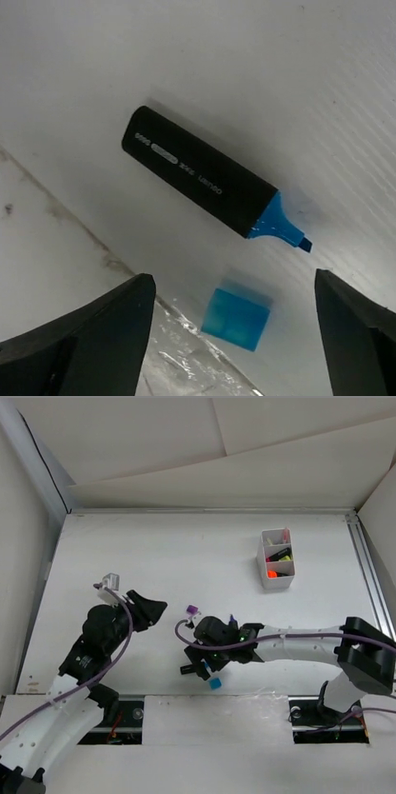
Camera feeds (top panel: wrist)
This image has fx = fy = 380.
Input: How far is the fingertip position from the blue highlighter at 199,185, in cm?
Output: approx 4.5 cm
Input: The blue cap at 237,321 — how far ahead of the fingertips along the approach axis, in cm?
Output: 0.7 cm more.
